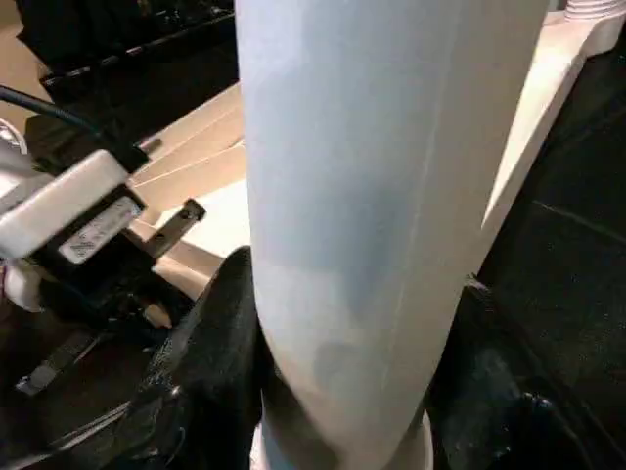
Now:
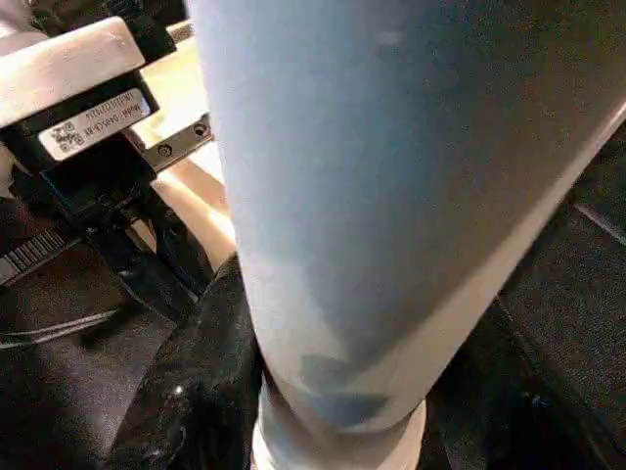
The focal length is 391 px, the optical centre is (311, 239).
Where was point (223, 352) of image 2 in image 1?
on the gripper
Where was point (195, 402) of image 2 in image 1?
on the gripper
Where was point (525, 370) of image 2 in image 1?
on the gripper
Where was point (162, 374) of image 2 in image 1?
on the gripper
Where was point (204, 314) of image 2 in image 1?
on the gripper
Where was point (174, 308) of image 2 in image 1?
hidden
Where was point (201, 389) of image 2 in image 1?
on the gripper
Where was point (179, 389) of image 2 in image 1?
on the gripper
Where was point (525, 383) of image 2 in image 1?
on the gripper
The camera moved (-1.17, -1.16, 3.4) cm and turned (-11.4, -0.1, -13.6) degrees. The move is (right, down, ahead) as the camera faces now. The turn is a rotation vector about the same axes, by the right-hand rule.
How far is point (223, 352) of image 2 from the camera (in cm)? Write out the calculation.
In image 1: it moves with the camera, so can't triangulate
Estimated depth: about 6.9 cm
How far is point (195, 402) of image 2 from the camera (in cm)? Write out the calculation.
In image 1: it moves with the camera, so can't triangulate
Estimated depth: about 6.0 cm
